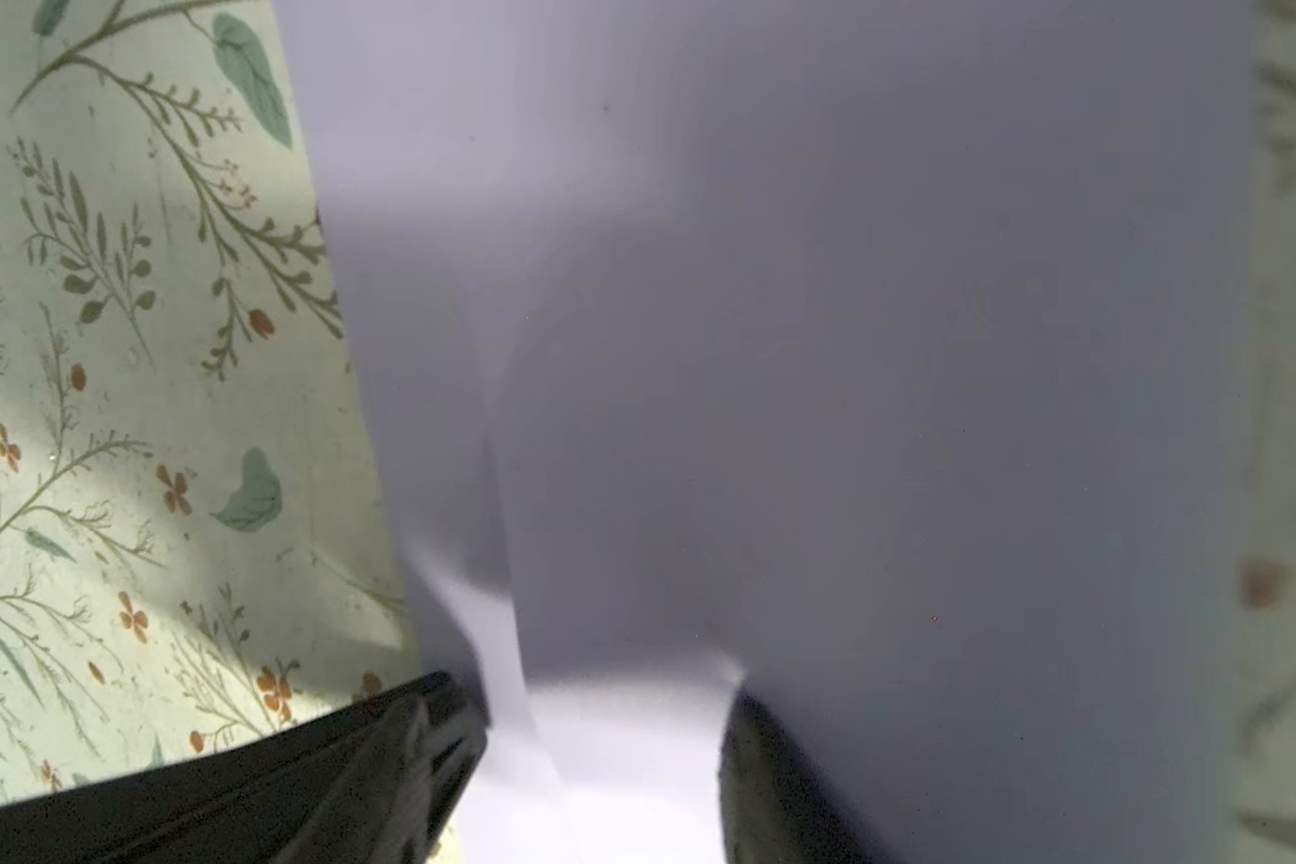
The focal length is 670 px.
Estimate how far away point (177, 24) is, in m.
0.112
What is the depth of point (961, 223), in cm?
6.7
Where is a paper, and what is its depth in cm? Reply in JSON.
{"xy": [774, 73], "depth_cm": 7.1}
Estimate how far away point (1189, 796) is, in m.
0.069
